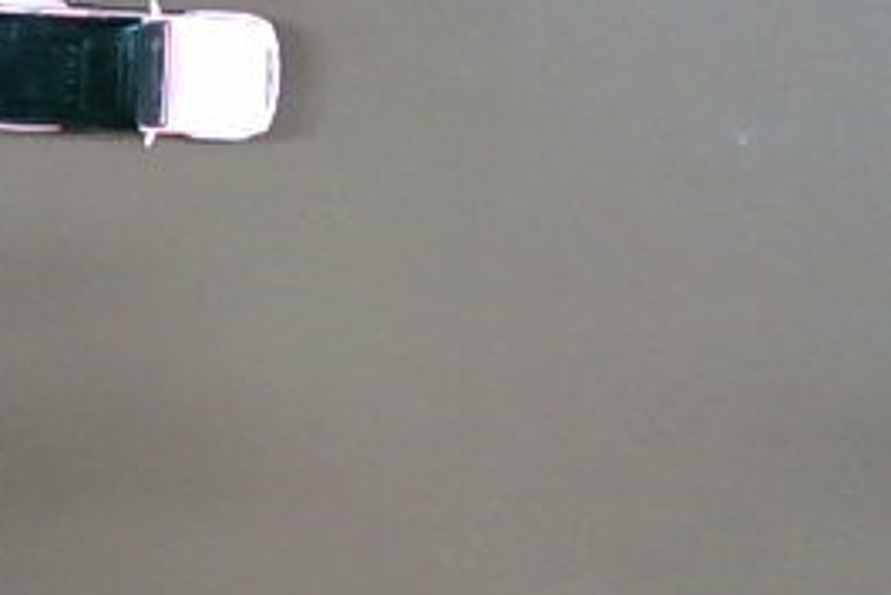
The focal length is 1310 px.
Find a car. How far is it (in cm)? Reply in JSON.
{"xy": [152, 72], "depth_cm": 51.7}
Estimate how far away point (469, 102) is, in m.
0.547
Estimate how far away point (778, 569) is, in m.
0.573
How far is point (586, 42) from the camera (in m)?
0.541
